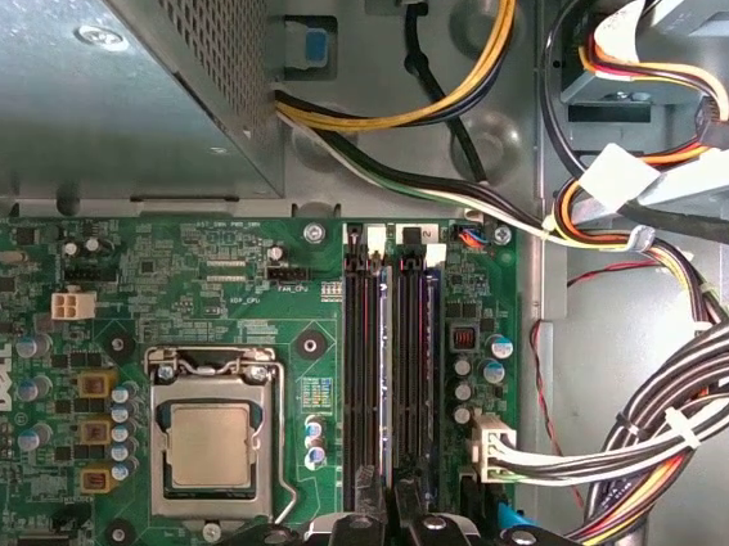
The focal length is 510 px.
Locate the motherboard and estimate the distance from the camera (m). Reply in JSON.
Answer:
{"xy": [23, 398], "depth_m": 0.187}

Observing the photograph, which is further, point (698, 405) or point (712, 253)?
point (712, 253)

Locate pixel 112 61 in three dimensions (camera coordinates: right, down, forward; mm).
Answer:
(-38, -32, 77)

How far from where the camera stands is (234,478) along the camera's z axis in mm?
190

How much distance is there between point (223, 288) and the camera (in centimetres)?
19.8

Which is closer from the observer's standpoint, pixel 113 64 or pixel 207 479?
pixel 113 64

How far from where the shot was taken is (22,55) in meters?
0.076

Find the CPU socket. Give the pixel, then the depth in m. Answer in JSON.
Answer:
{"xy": [210, 442], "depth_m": 0.191}

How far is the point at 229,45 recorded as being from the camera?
119 mm

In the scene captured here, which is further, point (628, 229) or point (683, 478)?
point (683, 478)

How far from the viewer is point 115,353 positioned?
196 mm

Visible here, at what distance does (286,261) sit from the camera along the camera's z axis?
20.0 centimetres

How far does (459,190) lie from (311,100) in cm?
7.2

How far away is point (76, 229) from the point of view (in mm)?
198

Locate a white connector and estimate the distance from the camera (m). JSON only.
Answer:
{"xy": [491, 437], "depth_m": 0.175}

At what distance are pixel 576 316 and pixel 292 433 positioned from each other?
0.415 ft

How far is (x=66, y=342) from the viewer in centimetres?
19.6

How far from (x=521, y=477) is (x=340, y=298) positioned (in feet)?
0.296

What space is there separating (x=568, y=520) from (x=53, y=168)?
9.21 inches

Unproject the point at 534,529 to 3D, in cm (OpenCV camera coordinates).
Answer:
(3.3, 5.0, 9.8)
